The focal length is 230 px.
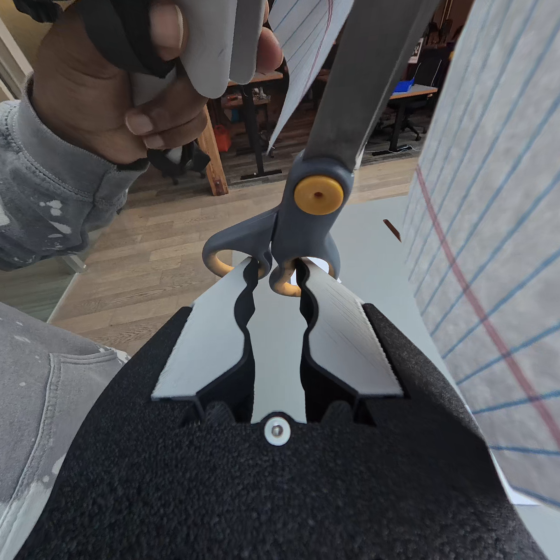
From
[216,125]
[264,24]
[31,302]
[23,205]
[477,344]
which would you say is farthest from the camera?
[216,125]

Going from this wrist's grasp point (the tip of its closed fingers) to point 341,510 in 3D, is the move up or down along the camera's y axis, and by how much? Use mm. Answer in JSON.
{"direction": "down", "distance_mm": 55}

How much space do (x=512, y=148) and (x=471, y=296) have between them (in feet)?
0.120

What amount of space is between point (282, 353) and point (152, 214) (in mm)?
2791

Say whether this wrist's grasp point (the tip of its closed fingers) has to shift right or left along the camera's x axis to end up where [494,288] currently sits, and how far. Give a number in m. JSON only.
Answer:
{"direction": "right", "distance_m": 0.053}

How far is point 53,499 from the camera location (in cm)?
4.6

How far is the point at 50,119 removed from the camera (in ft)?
0.497

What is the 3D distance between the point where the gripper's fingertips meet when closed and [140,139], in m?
0.137

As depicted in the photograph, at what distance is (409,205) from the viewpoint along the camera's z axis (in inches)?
3.90

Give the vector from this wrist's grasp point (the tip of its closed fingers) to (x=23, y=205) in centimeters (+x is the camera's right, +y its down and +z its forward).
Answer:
(-21.9, -4.9, 4.8)

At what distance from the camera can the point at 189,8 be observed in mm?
99

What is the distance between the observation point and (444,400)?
0.062 meters

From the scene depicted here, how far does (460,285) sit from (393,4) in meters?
0.070

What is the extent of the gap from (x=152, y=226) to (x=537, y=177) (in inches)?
115.16

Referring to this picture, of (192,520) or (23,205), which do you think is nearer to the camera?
(192,520)

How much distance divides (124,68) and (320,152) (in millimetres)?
113

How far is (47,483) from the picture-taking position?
0.167m

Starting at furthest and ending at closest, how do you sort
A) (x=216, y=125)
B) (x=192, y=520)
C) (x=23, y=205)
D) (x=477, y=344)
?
(x=216, y=125) > (x=23, y=205) > (x=477, y=344) > (x=192, y=520)

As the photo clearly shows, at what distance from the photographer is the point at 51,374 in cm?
20.1

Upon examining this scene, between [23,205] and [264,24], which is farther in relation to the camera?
[23,205]

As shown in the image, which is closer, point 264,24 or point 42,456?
point 264,24

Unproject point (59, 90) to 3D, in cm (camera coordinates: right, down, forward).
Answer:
(-12.5, -10.7, 13.3)

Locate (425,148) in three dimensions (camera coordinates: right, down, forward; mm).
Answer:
(49, -45, 79)

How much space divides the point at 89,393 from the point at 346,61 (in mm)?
307

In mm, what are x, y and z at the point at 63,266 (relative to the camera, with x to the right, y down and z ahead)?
(-1972, -126, 2139)

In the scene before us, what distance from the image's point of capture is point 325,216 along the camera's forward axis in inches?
3.70

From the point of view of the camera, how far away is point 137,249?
2.259m
